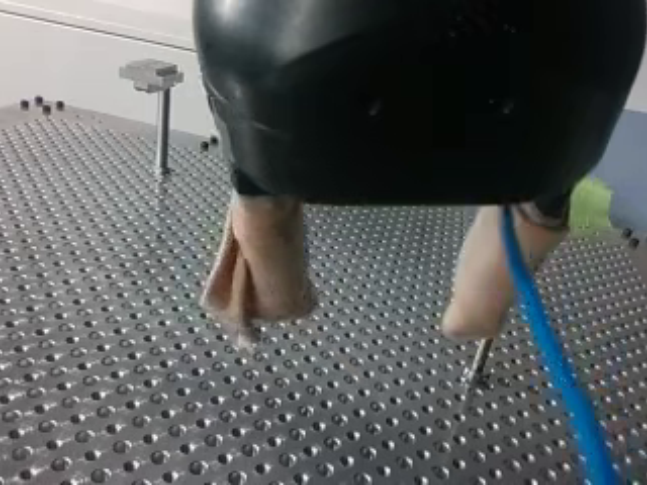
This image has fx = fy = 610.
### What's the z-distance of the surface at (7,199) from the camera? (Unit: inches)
21.8

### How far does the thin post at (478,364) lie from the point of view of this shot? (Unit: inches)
15.8

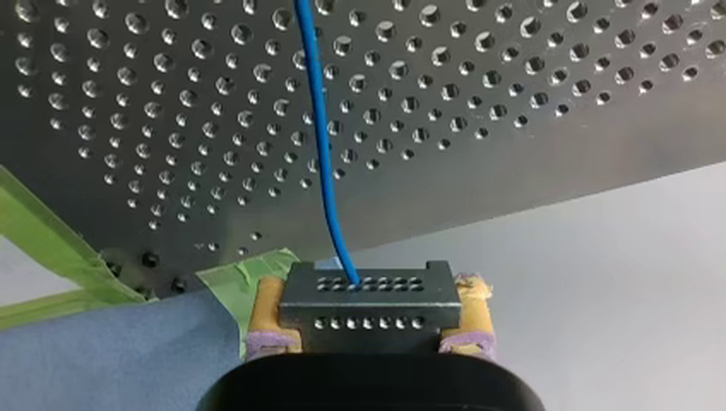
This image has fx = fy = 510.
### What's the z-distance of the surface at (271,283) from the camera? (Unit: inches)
4.7

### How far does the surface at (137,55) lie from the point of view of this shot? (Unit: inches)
9.2

